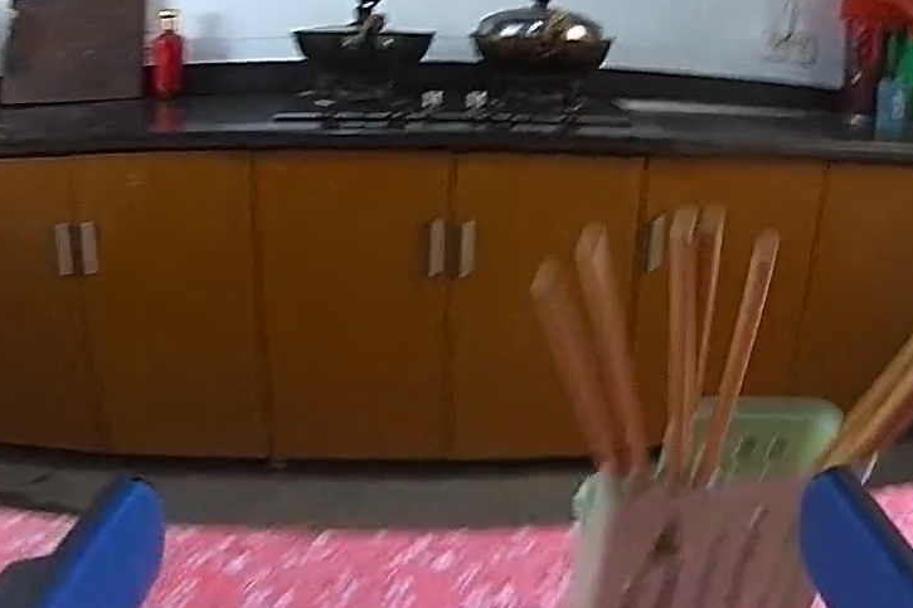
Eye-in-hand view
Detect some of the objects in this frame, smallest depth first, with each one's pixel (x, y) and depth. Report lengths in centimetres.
black wok: [346, 52]; 151.4 cm
black gas stove: [504, 107]; 160.1 cm
red bottle: [166, 48]; 175.5 cm

